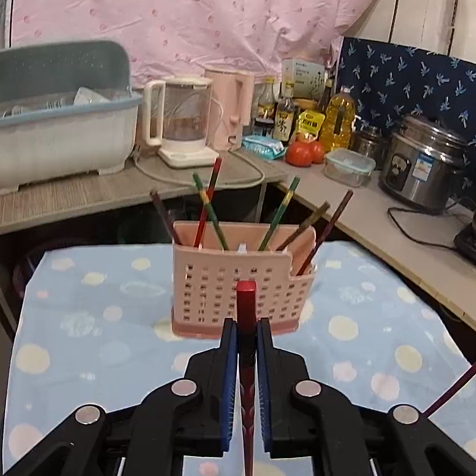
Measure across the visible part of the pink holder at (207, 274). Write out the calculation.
Actual size ≈ 17.9 cm
Edges: (173, 279), (312, 282)
Size in pixels = √((312 − 173)² + (282 − 279)²) = 139 px
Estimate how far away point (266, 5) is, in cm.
88.7
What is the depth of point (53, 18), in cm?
54.2
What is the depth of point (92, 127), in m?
0.56
